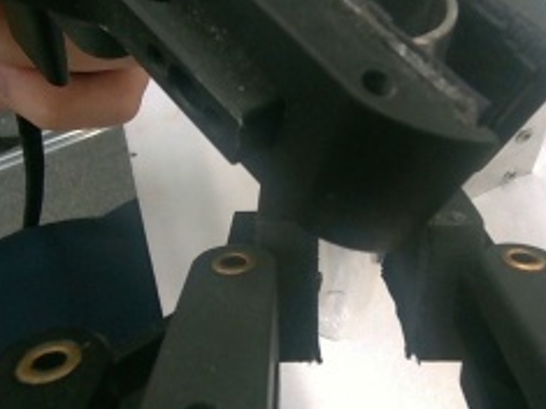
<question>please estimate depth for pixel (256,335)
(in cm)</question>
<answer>7.0 cm</answer>
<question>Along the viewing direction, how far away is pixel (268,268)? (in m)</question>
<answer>0.085 m</answer>
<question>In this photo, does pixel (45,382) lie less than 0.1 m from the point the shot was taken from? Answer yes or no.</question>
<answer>yes</answer>
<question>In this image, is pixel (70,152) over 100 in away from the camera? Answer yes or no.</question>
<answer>no</answer>
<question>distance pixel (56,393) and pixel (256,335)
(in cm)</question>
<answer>2.6 cm</answer>
